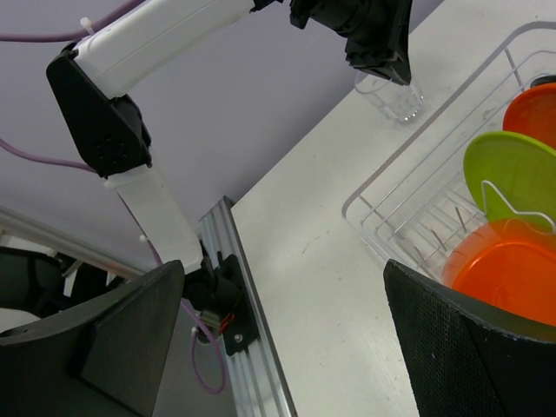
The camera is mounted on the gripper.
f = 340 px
TCP proximity winner the green plate at <514, 161> vs the orange plate at <502, 265>: orange plate
L/R offset from the fingertips to the dish rack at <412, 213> (cm): right by 18.4
TCP approach offset of the dish rack (cm): 23.2
